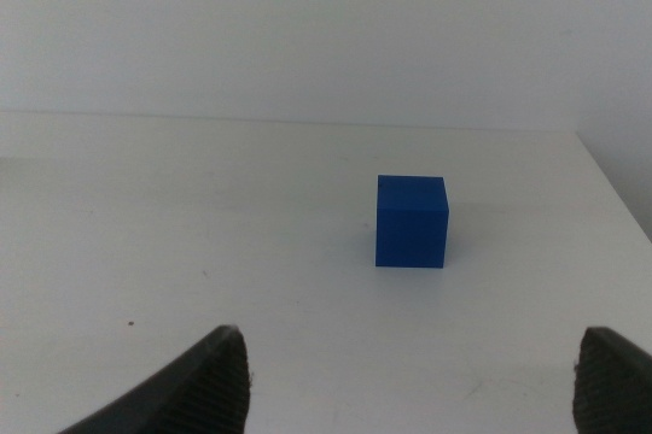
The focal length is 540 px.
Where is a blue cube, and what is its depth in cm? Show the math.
Location: (412, 210)
Edge pixels: (411, 267), (413, 176)
Size in pixels = √((413 - 411)² + (267 - 176)²) = 91 px
Physical size ≈ 6.8 cm
Depth = focal length × physical size / size in pixels = 540 × 6.8 / 91 = 40.4 cm
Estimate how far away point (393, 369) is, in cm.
31.8
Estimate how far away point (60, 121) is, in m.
0.630
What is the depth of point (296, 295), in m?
0.372
